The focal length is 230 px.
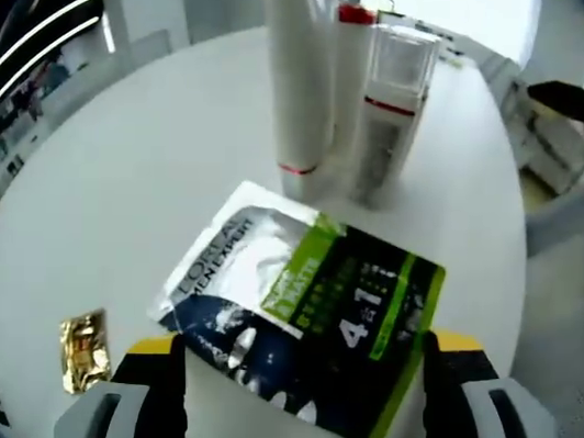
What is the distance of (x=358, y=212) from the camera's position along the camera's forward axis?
161mm

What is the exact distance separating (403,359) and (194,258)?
0.465 feet

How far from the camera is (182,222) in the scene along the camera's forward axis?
0.534ft

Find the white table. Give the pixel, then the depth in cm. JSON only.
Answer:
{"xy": [121, 175], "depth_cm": 20.7}

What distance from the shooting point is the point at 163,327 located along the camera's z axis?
0.115 meters

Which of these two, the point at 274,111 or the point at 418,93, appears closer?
the point at 418,93

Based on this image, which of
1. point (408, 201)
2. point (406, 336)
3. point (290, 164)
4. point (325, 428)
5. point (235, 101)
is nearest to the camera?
point (325, 428)

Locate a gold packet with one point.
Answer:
(83,348)

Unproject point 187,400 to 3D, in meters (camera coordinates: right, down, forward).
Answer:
(-0.060, 0.099, 0.090)

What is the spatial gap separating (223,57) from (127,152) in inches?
15.68

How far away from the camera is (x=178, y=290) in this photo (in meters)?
0.129

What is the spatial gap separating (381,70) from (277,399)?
6.54 inches

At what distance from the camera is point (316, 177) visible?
147 mm

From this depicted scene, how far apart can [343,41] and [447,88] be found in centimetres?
43.3

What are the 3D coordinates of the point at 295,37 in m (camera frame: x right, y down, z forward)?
(0.001, -0.075, 0.074)

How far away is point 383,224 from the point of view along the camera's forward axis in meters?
0.155

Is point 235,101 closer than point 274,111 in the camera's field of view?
No

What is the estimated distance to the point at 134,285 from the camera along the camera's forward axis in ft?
0.434

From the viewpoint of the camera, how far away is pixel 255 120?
243 mm
